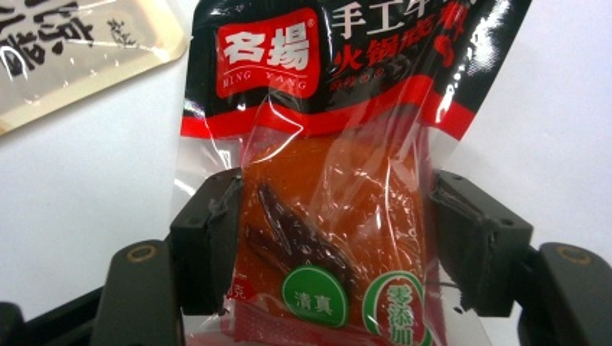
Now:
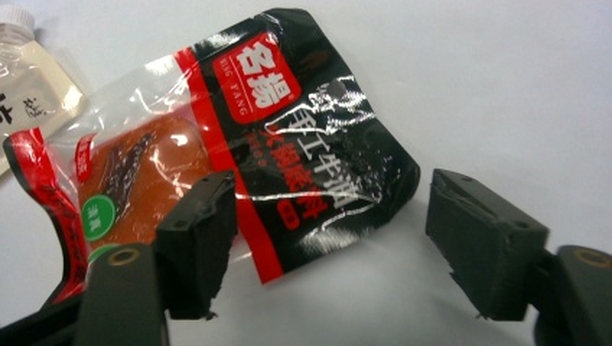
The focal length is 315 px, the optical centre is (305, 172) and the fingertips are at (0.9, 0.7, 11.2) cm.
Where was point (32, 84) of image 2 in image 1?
[120, 5]
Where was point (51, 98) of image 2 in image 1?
[145, 31]
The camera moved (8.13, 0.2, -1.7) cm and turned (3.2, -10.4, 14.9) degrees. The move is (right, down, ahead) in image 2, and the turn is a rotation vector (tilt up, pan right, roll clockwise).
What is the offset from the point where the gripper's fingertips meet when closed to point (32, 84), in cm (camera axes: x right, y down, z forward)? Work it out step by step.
Same point in image 1: (120, 5)
Lens distortion: small
Corrected for the turn = (120, 5) rotated by (-3.2, 10.4, -14.9) degrees = (163, 80)
Shift in x = 163 - 32 = 131 px
Pixels from centre = 163 - 305 = -142 px
Depth = (focal length · move right - pixels from centre · move ahead) / shift = (315 · 8.13 - (-142) · (-1.7)) / 131 = (2560.95 - 241.4) / 131 = 2319.55 / 131 = 17.7 cm
Right of the camera ≈ -15.5 cm
Down from the camera ≈ -5.0 cm
Offset = (right, down, depth) - fingertips = (-15.5, -5.0, 17.7) - (0.9, 0.7, 11.2) = (-16.4, -5.7, 6.5) cm
Between the fingers? no
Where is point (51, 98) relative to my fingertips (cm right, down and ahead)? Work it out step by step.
Same point in image 1: (145, 31)
Lens distortion: small
Corrected for the turn = (145, 31) rotated by (-3.2, 10.4, -14.9) degrees = (188, 96)
Shift in x = 188 - 51 = 137 px
Pixels from centre = 188 - 305 = -117 px
Depth = (focal length · move right - pixels from centre · move ahead) / shift = (315 · 8.13 - (-117) · (-1.7)) / 137 = (2560.95 - 198.9) / 137 = 2362.05 / 137 = 17.2 cm
Right of the camera = (x - centre x) · depth / focal length = (51 - 305) · 17.2 / 315 = -13.9 cm
Down from the camera = (y - centre y) · depth / focal length = (98 - 172) · 17.2 / 315 = -4.0 cm
Offset = (right, down, depth) - fingertips = (-13.9, -4.0, 17.2) - (0.9, 0.7, 11.2) = (-14.8, -4.7, 6.0) cm
Between the fingers? no
